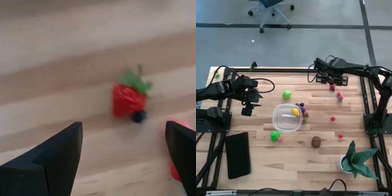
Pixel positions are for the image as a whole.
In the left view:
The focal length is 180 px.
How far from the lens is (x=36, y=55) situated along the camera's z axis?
0.168 metres

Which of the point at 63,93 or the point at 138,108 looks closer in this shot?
the point at 138,108

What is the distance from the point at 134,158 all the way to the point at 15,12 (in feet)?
0.591

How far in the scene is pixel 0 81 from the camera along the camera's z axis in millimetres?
170

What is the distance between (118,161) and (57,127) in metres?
0.071

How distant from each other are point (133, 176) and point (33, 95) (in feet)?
0.424

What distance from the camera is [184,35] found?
0.560 ft

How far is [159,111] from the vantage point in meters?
0.177

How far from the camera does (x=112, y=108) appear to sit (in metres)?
0.174

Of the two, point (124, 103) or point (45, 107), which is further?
point (45, 107)

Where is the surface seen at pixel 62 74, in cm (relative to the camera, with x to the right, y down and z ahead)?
(-3.3, -2.2, 17.1)

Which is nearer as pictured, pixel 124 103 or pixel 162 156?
pixel 124 103

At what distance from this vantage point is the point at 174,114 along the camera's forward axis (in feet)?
0.585

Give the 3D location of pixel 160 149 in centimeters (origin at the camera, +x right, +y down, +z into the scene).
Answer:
(6.6, 5.4, 18.1)

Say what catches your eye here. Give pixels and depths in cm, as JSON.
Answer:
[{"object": "strawberry", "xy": [128, 98], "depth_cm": 14.5}]

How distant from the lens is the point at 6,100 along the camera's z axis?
6.74 inches

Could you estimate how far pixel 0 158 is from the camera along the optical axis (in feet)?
0.578

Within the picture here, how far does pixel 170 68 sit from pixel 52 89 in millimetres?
118
